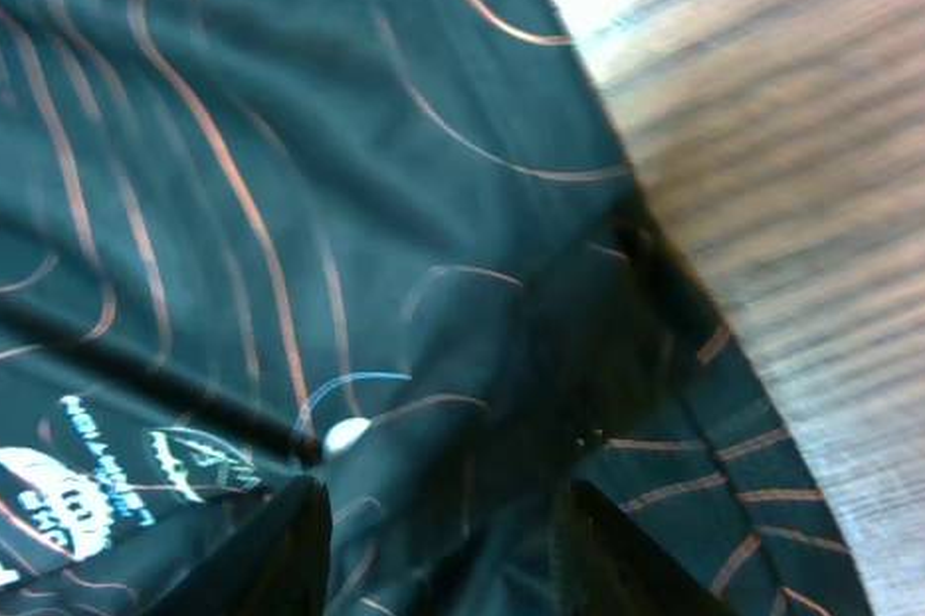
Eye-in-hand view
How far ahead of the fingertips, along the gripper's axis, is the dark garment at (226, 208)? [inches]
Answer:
2.2 in forward.
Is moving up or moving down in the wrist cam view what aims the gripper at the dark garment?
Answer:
Direction: up.
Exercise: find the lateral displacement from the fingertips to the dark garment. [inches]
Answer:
It comes to 1.8 in to the left.
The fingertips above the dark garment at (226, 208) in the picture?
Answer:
No.
